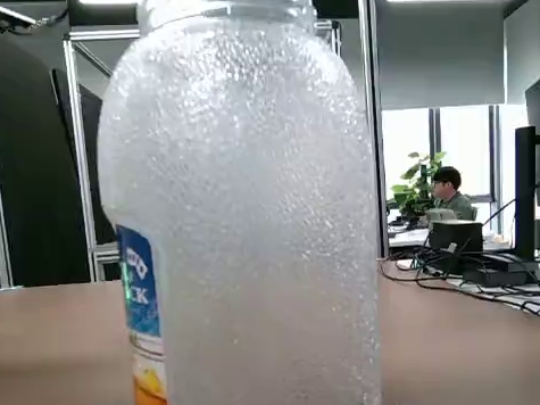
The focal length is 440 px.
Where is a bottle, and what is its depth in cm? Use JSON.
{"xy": [238, 178], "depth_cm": 10.8}
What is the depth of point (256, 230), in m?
0.113
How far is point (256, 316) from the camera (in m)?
0.116
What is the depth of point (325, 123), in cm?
11.7
